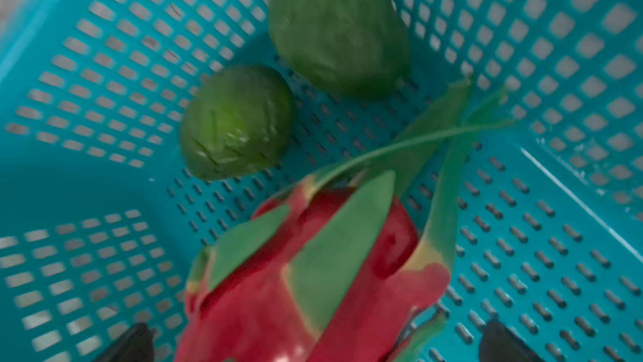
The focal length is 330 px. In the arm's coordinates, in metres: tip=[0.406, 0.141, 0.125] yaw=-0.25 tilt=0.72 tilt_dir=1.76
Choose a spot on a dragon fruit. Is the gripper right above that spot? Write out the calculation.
Dragon fruit: at (290, 276)
Going straight down, the gripper lands at: (321, 331)
Error right in the image: about -0.011 m
Error up in the image: about 0.014 m
Image right, in the arm's axes = (cos(yaw), sin(yaw)) = (cos(-0.25), sin(-0.25)) = (0.969, -0.247)
Image up, in the arm's axes = (-sin(yaw), cos(yaw)) = (0.247, 0.969)
Move = error right * image right + error up * image up = -0.011 * (0.969, -0.247) + 0.014 * (0.247, 0.969) = (-0.007, 0.016) m
Target = tip + move = (0.406, 0.141) + (-0.007, 0.016) = (0.399, 0.157) m
Distance to move = sqrt((-0.007)^2 + 0.016^2) = 0.017 m
Lined up (within 0.02 m)? 0.017 < 0.02, so yes
